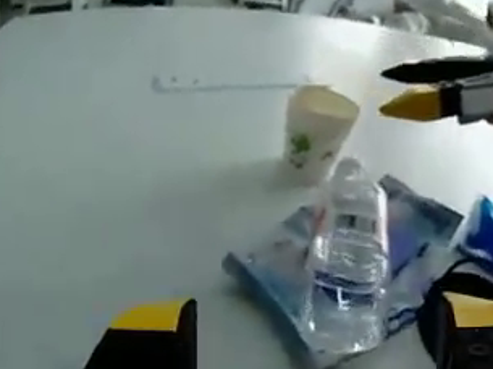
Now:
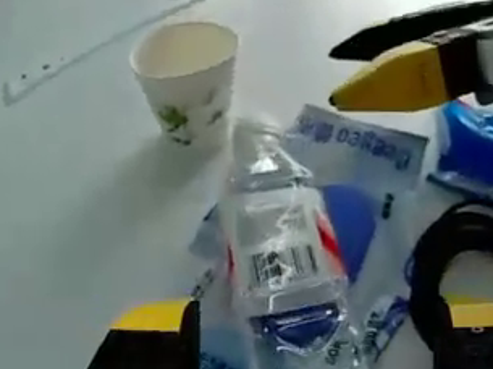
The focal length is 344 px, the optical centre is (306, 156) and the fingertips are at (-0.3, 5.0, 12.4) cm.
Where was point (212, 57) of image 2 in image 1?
[343, 112]
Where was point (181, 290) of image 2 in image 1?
[251, 250]
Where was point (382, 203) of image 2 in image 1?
[420, 246]
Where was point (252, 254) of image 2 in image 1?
[331, 234]
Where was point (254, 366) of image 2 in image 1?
[308, 307]
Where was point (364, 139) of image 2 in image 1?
[420, 205]
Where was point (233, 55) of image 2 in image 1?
[354, 119]
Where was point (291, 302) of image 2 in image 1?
[347, 272]
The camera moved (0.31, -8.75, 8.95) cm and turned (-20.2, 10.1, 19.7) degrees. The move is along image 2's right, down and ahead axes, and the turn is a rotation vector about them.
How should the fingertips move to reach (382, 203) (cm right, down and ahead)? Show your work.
Same point in image 1: (420, 246)
Lens distortion: small
Corrected for the turn = (420, 246) rotated by (20.2, -10.1, -19.7) degrees = (357, 92)
Disparity in y = 92 − 203 = -111 px
Pixels from centre = 92 − 156 = -64 px
Depth = (focal length × move down − pixels from centre × move ahead) ÷ disparity = (344 × (-8.75) − (-64) × 8.95) ÷ (-111) = (-3010 − (-572.8)) ÷ (-111) = -2437.2 ÷ (-111) = 22.0 cm
Right of the camera = (x − centre x) × depth ÷ focal length = (382 − 306) × 22.0 ÷ 344 = 4.9 cm
Down from the camera = (y − centre y) × depth ÷ focal length = (203 − 156) × 22.0 ÷ 344 = 3.0 cm
From the fingertips = (right, down, depth) − fingertips = (4.9, 3.0, 22.0) − (-0.3, 5.0, 12.4) = (5.2, -2.0, 9.6) cm
Is that point where the fingertips would close? no
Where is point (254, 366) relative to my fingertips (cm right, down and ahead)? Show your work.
Same point in image 1: (308, 307)
Lens distortion: too large to triangulate
Depth ≈ 13.2 cm
Right of the camera ≈ -2.3 cm
Down from the camera ≈ 9.4 cm
From the fingertips = (right, down, depth) − fingertips = (-2.3, 9.4, 13.2) − (-0.3, 5.0, 12.4) = (-2.0, 4.4, 0.8) cm
Is that point where the fingertips would close? no
